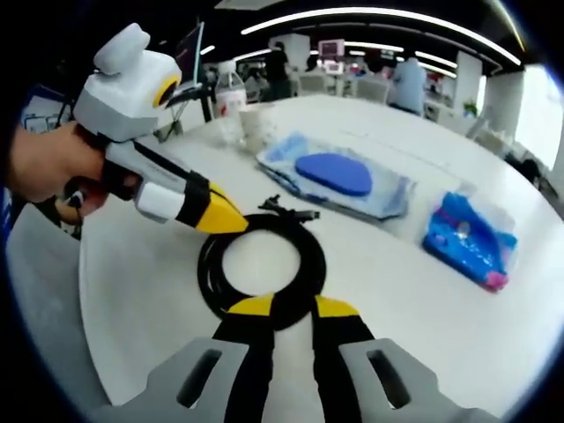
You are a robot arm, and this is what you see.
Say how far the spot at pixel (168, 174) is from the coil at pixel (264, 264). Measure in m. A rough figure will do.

0.10 m

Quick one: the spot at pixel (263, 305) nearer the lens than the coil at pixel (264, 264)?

yes

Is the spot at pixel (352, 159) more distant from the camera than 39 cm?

no

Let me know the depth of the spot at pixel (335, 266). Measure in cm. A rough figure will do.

15 cm

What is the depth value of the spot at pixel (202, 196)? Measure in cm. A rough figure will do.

12 cm

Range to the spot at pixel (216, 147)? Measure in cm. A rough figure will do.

36 cm

